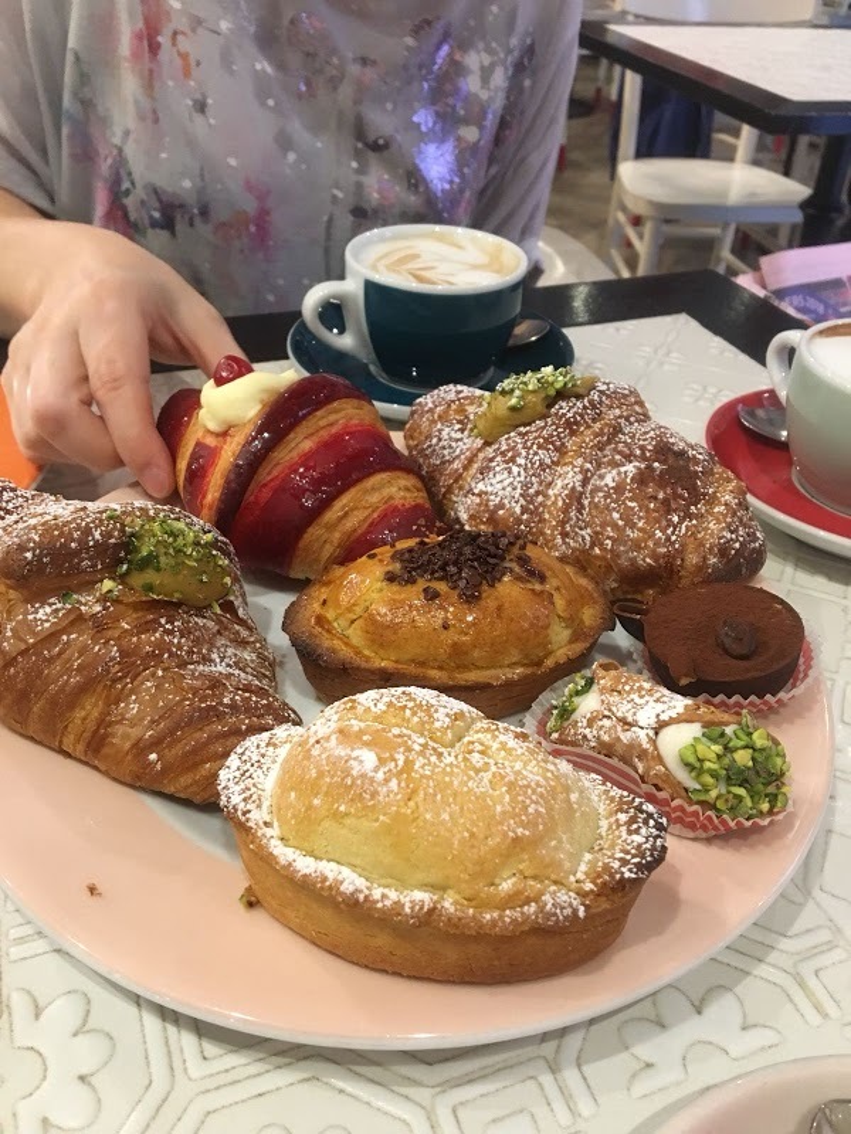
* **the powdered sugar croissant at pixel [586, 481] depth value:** 0.517 m
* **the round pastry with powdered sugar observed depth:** 0.372 m
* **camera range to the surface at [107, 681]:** 0.431 m
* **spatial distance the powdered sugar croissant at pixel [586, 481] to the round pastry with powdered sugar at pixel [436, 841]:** 0.189 m
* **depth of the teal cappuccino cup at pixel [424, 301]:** 0.591 m
